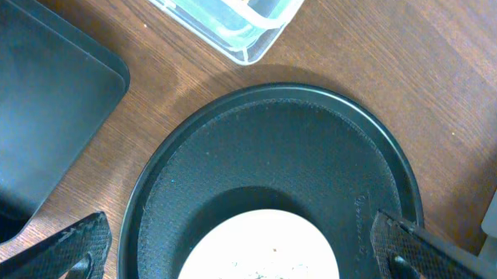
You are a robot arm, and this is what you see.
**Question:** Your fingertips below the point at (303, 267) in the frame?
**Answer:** no

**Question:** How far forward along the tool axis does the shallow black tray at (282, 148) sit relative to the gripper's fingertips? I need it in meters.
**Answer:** roughly 0.207 meters

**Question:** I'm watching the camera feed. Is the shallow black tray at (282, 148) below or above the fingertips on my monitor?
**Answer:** above

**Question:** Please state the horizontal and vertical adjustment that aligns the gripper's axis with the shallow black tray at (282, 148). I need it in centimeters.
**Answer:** 4.6 centimeters to the right and 8.9 centimeters down

